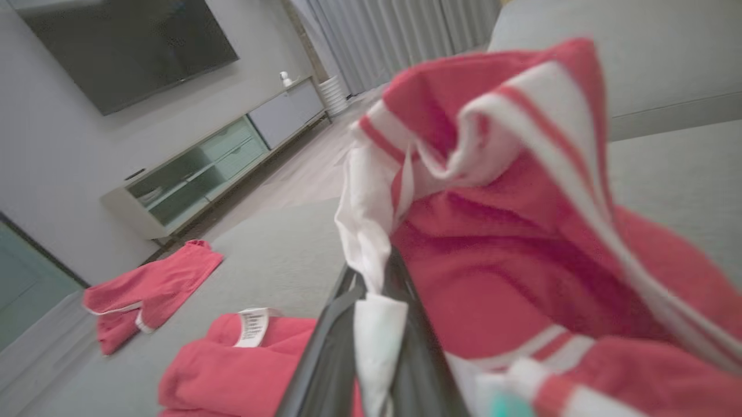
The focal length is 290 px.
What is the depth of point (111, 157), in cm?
174.3
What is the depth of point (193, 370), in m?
0.203
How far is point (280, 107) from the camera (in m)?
2.421
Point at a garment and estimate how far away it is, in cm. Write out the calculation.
Location: (132, 302)
Endpoints: (97, 321), (218, 265)
Size in pixels = √((218 - 97)² + (321 - 265)²) = 133 px
Actual size ≈ 17.4 cm
Depth = focal length · actual size / size in pixels = 290 · 17.4 / 133 = 37.9 cm
